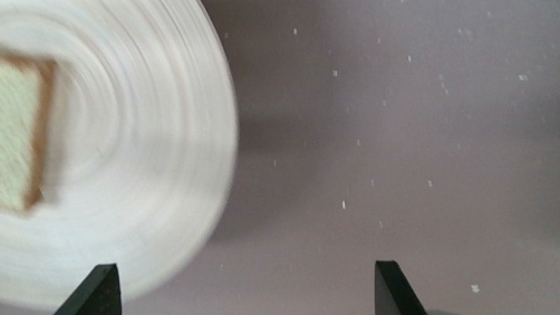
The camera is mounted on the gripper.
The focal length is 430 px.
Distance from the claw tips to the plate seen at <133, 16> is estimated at 21.3 cm.
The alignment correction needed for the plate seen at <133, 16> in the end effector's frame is 9.0 cm left and 11.1 cm up.
